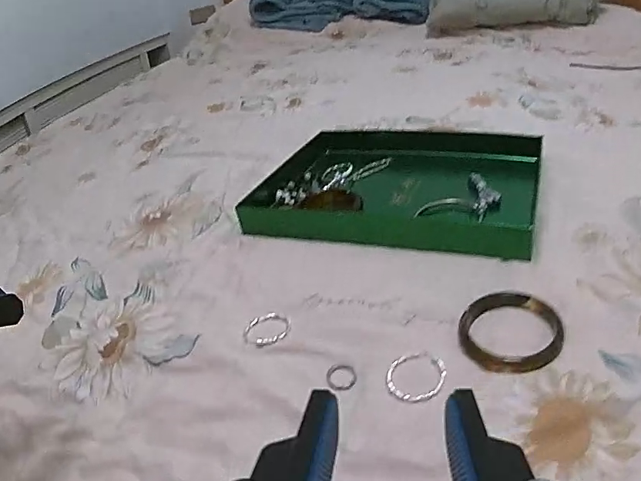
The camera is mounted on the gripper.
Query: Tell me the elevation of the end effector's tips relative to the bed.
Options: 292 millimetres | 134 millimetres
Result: 134 millimetres
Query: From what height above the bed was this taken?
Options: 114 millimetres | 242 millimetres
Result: 242 millimetres
